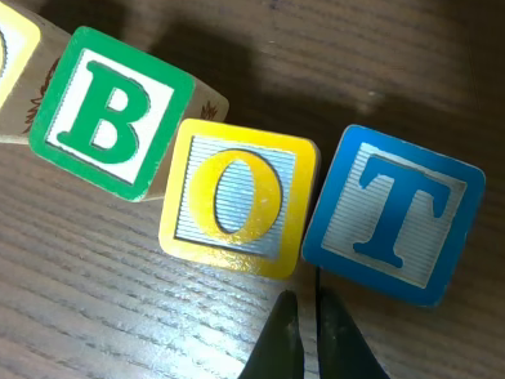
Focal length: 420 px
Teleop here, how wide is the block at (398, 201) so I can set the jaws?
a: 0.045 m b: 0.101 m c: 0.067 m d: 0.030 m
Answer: d: 0.030 m
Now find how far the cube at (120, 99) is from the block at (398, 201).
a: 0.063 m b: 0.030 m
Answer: a: 0.063 m
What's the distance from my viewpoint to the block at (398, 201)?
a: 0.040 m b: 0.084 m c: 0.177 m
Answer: b: 0.084 m
